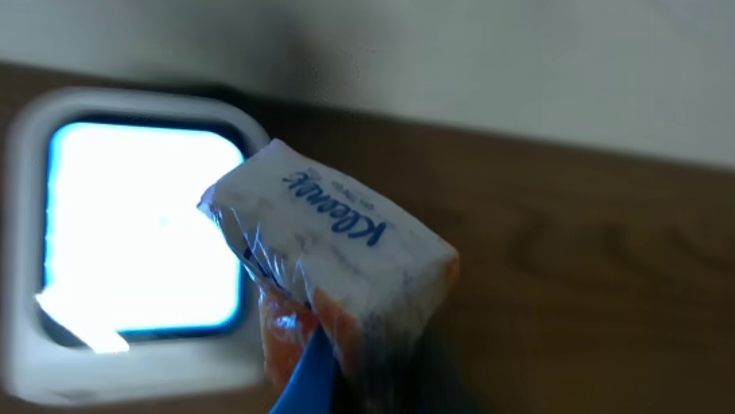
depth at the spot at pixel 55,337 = 0.144 m
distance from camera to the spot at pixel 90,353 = 0.148 m
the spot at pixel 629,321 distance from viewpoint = 0.318 m
